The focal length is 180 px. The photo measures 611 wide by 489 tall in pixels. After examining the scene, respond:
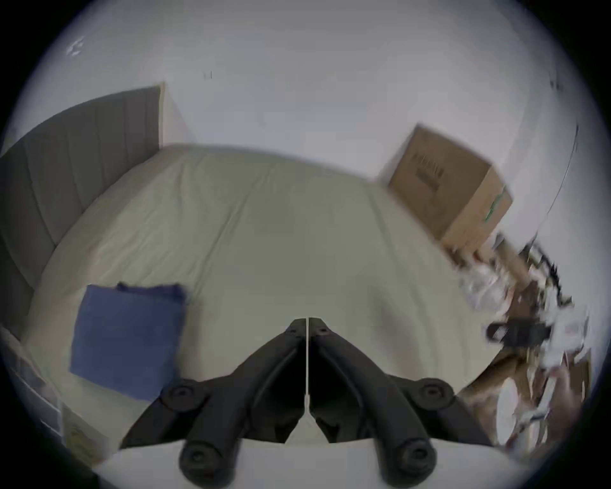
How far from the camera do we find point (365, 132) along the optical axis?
91.0 cm

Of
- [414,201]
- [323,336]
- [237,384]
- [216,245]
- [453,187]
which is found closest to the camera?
[237,384]

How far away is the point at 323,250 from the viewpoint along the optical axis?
464 mm

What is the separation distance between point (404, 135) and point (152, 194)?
53.01 inches

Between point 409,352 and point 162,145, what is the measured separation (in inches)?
51.96

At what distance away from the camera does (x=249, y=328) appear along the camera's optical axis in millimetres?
269

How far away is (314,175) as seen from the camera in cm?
83.5

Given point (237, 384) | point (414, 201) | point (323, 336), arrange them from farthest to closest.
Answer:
point (414, 201) > point (323, 336) > point (237, 384)

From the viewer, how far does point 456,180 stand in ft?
2.130

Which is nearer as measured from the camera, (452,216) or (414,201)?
(452,216)

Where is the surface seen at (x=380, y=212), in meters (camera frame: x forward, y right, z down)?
(0.783, 0.343, -0.154)

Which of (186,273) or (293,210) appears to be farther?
(293,210)

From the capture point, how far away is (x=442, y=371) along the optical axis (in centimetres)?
29.0

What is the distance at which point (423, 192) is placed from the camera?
2.825ft

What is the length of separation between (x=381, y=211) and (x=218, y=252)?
715mm

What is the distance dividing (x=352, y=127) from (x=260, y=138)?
53.1 centimetres

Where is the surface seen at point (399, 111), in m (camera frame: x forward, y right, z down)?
(0.806, 0.568, -0.817)

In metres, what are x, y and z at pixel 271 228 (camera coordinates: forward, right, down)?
(0.459, -0.088, -0.043)

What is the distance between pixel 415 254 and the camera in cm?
62.1

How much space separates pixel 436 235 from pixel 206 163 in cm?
111.5

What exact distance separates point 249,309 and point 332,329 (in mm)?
157

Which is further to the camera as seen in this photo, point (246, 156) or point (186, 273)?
point (246, 156)

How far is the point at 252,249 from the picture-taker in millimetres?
390
